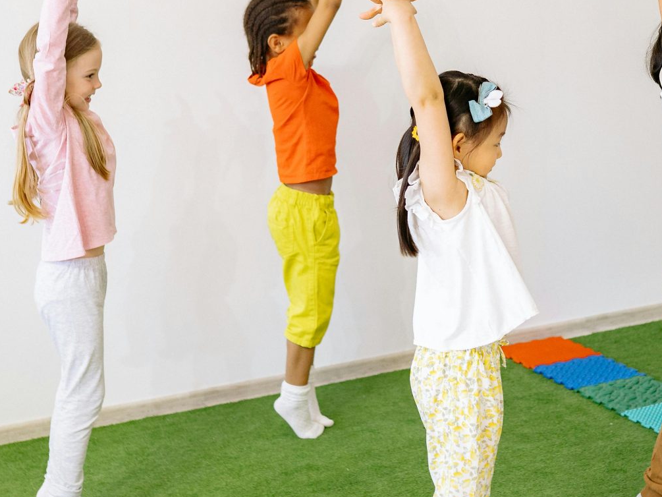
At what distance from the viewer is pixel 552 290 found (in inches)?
158

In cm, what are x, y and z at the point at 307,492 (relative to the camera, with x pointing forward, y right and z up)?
(295, -5, -58)

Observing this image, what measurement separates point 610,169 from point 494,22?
0.69m

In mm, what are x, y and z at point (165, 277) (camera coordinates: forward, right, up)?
(3561, -476, -78)

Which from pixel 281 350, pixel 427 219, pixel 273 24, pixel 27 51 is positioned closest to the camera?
pixel 427 219

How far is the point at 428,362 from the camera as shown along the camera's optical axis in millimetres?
2063

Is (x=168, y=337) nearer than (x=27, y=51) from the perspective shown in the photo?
No

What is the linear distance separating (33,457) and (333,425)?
80 cm

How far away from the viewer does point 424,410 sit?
2.09 m

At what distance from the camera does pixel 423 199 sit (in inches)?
80.7

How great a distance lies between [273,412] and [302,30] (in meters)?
1.12

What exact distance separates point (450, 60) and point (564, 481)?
1470 mm

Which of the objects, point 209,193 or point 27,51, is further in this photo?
point 209,193

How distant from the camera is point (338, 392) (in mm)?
3636

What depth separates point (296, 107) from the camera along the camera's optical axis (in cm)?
316

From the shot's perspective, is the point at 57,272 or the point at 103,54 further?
the point at 103,54

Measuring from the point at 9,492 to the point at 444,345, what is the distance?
1.53 meters

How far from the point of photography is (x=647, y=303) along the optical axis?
4.17 metres

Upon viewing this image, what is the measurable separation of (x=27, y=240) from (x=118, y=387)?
51 centimetres

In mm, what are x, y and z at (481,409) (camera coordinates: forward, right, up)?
(2045, 260, -275)

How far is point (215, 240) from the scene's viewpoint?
3587mm

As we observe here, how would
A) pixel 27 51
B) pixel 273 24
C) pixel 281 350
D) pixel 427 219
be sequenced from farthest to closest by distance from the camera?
pixel 281 350
pixel 273 24
pixel 27 51
pixel 427 219

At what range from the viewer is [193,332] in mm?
3620
